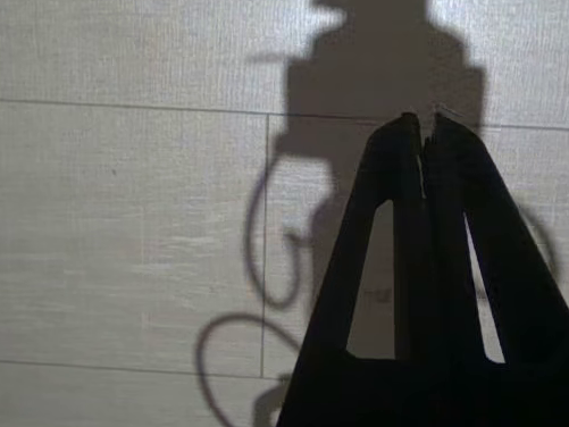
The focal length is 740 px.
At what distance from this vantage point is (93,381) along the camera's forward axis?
57.3 centimetres

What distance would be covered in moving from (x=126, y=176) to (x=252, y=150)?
3.56 inches

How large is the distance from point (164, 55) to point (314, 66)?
3.96 inches

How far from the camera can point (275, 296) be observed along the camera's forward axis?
53.7 centimetres

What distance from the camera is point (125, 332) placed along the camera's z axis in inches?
21.97

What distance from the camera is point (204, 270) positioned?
0.537 meters

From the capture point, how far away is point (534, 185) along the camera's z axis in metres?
0.492

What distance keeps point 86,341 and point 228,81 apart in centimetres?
22.1

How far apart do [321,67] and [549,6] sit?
0.154 metres

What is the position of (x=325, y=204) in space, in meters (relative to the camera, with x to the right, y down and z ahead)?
(0.030, -0.007, 0.514)

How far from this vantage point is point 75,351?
1.863 ft

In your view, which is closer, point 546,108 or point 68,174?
point 546,108

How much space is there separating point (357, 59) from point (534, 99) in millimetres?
121

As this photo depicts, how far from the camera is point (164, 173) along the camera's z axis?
1.708ft

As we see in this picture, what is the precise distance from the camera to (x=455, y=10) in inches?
18.37

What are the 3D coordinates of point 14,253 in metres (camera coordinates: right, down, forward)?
(-0.191, 0.027, 0.551)

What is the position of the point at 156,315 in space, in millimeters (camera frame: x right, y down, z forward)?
(-90, 72, 552)

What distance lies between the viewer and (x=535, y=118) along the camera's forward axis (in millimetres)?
480

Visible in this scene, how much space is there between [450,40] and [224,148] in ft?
0.554
